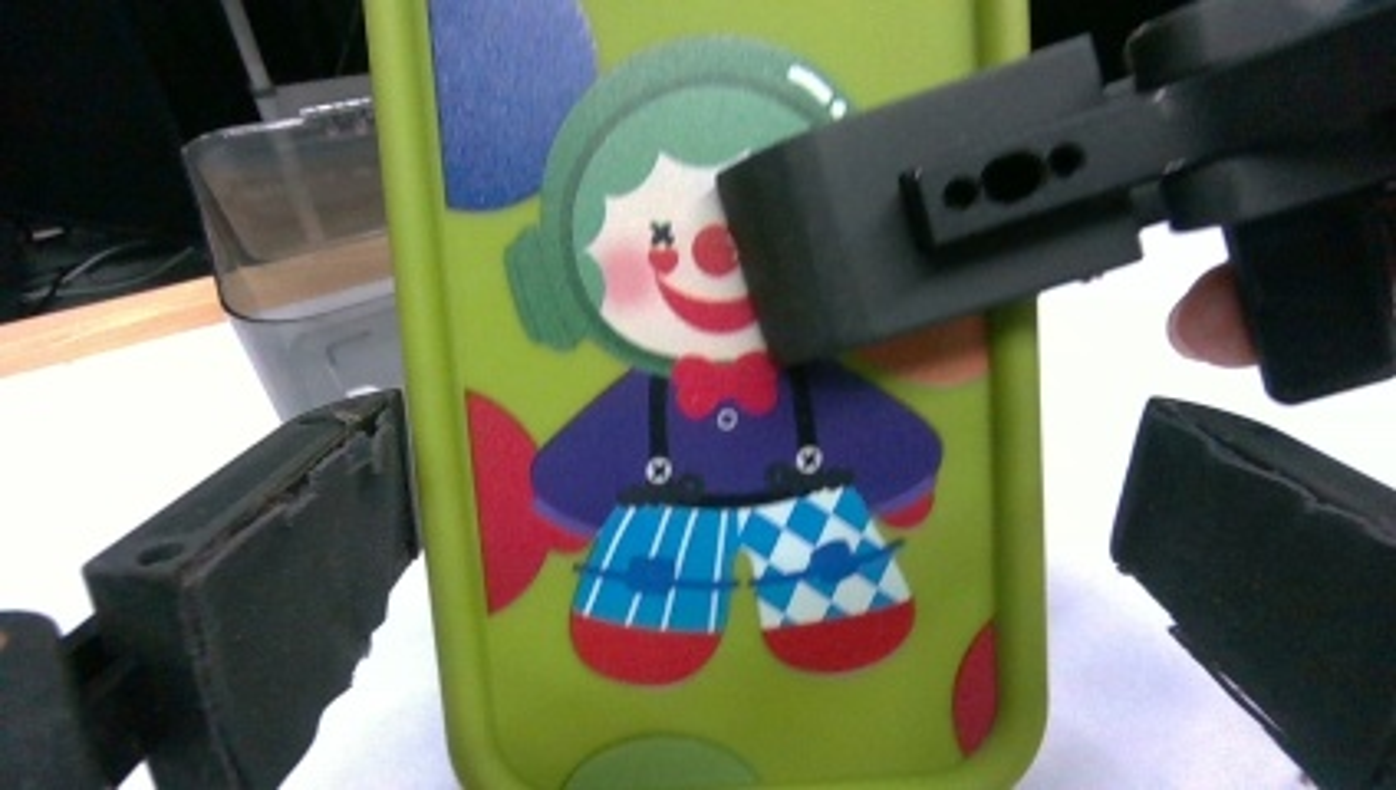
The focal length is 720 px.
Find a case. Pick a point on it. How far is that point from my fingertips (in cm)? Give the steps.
Where the fingertips would meet: pixel (759, 443), depth ≈ 11.4 cm
Case: pixel (735, 534), depth ≈ 7.6 cm
Forward = object depth - fingertip depth = 7.6 - 11.4 = -3.8 cm
Right of the fingertips ≈ -0.6 cm
Down from the fingertips ≈ 0.7 cm
Distance = √(forward² + right² + down²) = √((-3.8)² + (-0.6)² + 0.7²) = 3.9 cm
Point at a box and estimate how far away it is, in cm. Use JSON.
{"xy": [284, 172], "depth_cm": 31.2}
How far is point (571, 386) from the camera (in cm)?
7.4
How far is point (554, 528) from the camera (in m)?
0.08
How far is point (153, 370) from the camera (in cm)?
32.7
